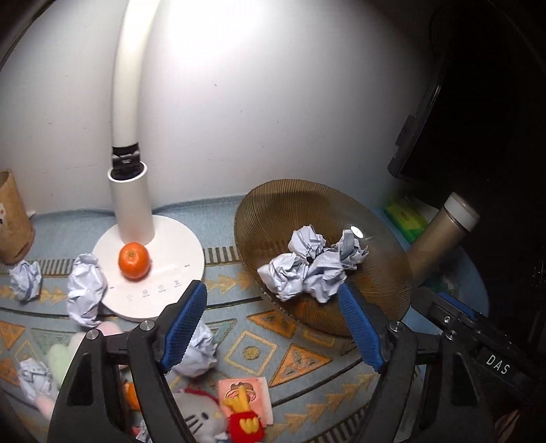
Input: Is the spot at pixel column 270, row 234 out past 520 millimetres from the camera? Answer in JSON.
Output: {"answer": false}
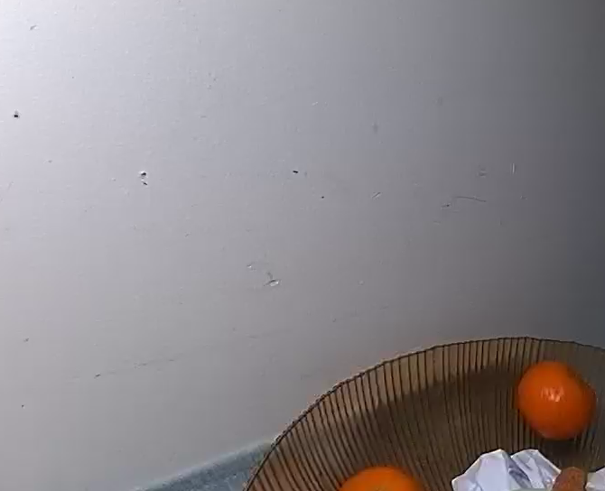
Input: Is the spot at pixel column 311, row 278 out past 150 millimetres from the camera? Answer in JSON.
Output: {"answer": true}
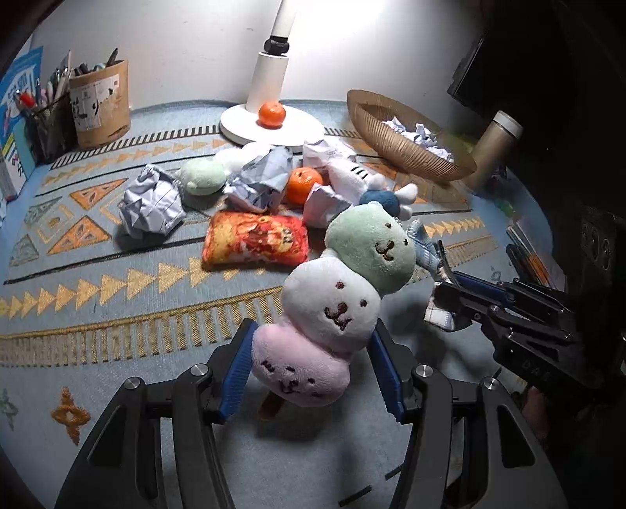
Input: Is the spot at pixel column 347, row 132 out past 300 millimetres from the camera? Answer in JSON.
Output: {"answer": true}
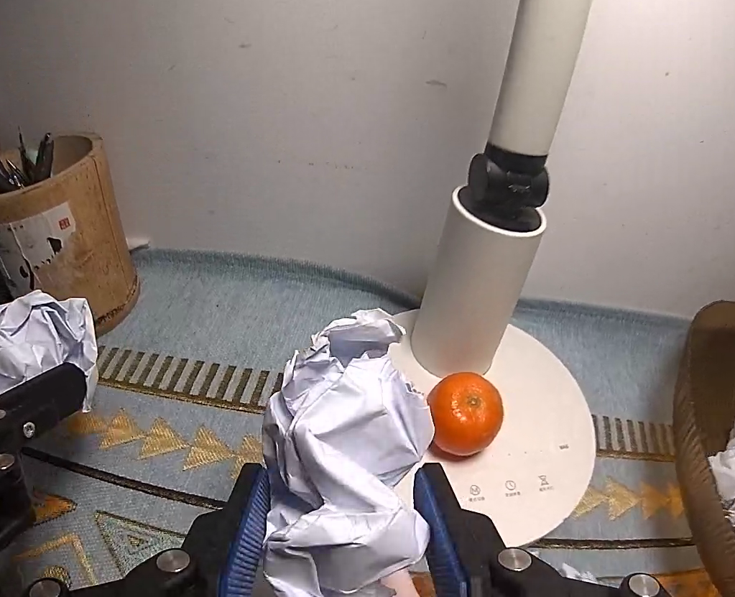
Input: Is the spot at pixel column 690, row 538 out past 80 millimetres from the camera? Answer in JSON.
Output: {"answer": true}
